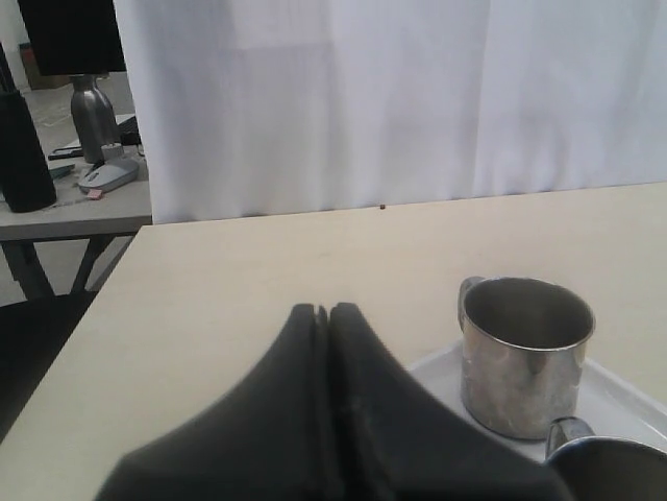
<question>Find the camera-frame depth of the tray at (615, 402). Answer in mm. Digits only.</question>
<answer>375</answer>
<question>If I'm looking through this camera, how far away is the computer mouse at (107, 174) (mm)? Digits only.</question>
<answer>949</answer>
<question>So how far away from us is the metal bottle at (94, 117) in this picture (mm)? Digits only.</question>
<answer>1067</answer>
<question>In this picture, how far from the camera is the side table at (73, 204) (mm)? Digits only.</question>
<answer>884</answer>
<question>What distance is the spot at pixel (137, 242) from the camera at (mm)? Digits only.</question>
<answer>682</answer>
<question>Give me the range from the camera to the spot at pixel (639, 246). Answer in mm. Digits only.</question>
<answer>568</answer>
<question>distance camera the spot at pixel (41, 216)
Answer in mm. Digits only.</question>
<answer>844</answer>
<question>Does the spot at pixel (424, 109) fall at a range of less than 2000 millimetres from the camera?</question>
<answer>yes</answer>
